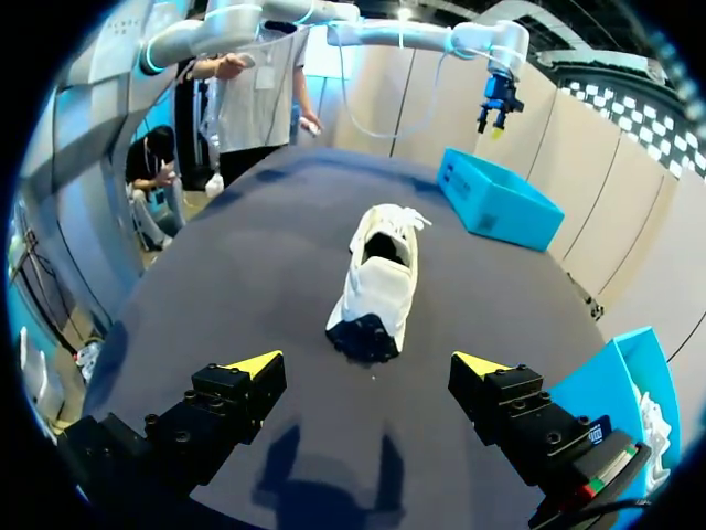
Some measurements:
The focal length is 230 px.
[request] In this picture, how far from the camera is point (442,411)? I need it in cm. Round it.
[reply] 22
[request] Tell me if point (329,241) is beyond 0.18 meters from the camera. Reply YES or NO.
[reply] YES
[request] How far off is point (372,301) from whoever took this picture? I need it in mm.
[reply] 203
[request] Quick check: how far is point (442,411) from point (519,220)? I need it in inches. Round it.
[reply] 20
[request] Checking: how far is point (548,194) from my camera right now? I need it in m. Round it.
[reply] 1.74
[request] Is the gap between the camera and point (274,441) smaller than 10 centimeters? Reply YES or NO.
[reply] NO
